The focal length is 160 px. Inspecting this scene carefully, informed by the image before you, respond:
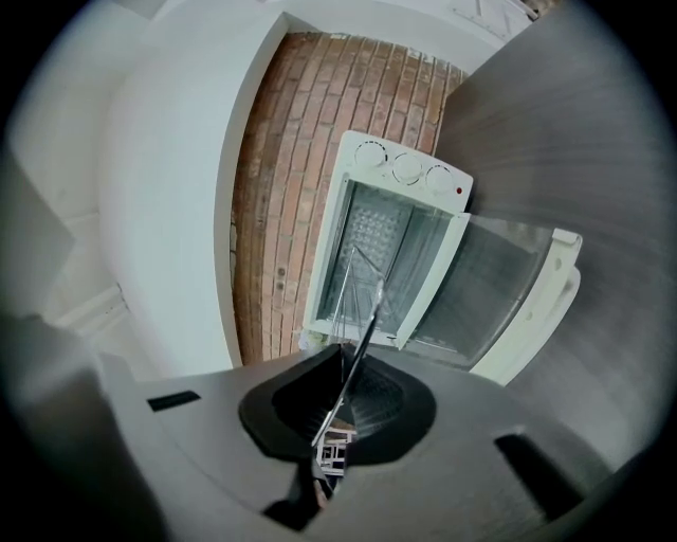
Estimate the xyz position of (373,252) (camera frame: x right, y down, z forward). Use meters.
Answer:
(0.115, -0.051, 0.549)

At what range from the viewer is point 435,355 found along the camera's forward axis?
0.872 feet

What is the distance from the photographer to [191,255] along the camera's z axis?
495 millimetres

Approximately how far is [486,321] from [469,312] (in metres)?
0.04

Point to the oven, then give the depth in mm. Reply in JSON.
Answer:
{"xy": [394, 238], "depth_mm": 525}

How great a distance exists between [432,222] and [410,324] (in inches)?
10.10

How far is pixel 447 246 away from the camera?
0.27 meters

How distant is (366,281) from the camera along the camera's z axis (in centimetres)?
59.1

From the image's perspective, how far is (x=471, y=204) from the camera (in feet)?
0.84

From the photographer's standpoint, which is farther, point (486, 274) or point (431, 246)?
point (431, 246)

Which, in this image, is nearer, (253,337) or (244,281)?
(244,281)

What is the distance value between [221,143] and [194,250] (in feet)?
1.31

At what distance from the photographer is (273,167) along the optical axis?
500 mm

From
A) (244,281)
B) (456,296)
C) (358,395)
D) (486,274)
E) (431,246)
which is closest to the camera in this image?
(358,395)

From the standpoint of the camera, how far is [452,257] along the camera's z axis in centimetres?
25.3

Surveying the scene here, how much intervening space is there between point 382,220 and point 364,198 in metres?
0.09

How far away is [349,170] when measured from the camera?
238 millimetres

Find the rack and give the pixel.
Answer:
(362,317)

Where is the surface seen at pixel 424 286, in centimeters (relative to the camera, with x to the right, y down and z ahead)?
(18.1, 4.2, 32.1)
